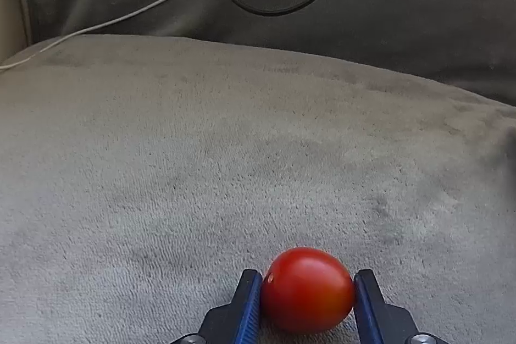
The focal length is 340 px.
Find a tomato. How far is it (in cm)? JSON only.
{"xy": [307, 294], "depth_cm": 10.5}
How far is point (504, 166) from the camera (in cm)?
21.9
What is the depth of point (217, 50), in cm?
22.8
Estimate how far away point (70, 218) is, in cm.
12.2
